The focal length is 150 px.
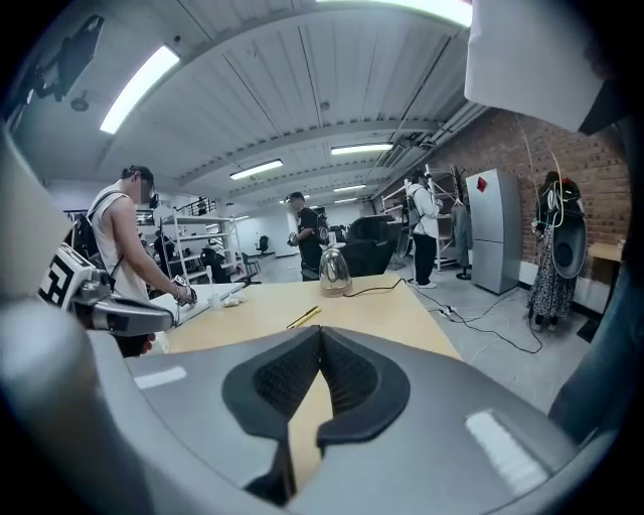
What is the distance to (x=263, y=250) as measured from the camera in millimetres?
5125

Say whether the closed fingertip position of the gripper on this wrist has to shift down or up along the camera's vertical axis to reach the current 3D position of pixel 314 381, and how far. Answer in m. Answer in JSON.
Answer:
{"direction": "down", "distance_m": 0.221}

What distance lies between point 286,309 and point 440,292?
7.048 ft

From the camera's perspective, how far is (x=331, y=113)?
1885 mm

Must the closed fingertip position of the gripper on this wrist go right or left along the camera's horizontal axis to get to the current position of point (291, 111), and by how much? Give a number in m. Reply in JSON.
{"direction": "left", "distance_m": 0.448}

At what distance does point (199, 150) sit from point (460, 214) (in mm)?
4497

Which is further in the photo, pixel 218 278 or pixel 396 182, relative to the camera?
pixel 396 182

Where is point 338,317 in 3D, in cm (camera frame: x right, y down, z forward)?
(5.6, 23.0, 50.6)

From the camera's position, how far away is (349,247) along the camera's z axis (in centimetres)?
84.1

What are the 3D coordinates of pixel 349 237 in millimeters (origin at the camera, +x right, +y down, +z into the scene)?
(159, -81, 882)

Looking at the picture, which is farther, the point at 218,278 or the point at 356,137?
the point at 356,137

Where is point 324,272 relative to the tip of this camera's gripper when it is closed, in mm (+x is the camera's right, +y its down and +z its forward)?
(16, 40, 586)

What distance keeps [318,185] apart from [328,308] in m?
4.697

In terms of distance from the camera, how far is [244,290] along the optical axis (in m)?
0.943

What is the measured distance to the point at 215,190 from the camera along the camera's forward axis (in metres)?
3.750

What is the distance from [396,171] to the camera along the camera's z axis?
4.186 m

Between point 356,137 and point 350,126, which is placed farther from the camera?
point 356,137

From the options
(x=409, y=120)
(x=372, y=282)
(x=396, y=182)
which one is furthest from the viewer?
(x=396, y=182)

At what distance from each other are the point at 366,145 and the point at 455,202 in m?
1.885

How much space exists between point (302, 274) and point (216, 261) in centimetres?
122.4

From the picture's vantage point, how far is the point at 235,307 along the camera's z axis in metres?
0.688

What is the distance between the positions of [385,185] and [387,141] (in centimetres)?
186.7

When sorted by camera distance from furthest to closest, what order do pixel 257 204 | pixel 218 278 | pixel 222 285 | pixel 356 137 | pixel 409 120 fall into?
1. pixel 257 204
2. pixel 356 137
3. pixel 409 120
4. pixel 218 278
5. pixel 222 285

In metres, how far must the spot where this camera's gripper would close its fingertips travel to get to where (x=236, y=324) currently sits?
0.585

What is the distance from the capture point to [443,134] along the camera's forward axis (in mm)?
1857

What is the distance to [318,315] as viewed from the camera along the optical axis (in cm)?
54.0

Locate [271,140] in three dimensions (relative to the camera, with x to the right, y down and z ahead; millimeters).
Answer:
(-924, -2004, 2305)
